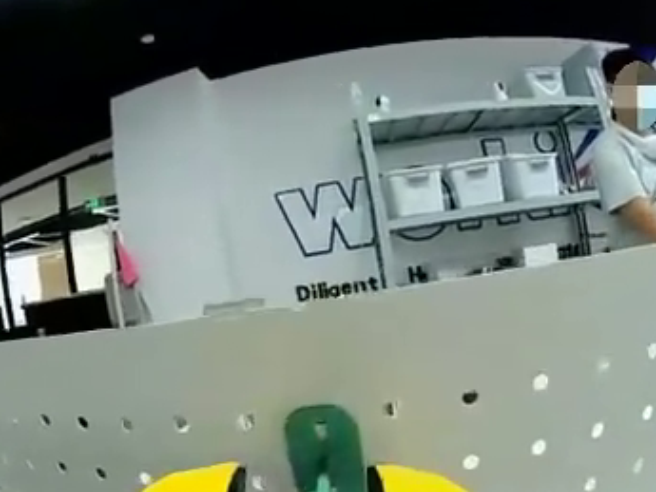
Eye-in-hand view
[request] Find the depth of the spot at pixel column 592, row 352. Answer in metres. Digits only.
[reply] 0.11
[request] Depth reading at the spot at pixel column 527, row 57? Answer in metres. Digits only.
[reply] 2.54
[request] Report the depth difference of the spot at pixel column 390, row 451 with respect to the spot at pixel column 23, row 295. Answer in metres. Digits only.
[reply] -3.30
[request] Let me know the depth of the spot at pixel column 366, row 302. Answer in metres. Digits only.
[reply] 0.12
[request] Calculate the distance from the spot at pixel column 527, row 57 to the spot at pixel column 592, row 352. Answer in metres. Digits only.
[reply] 3.17
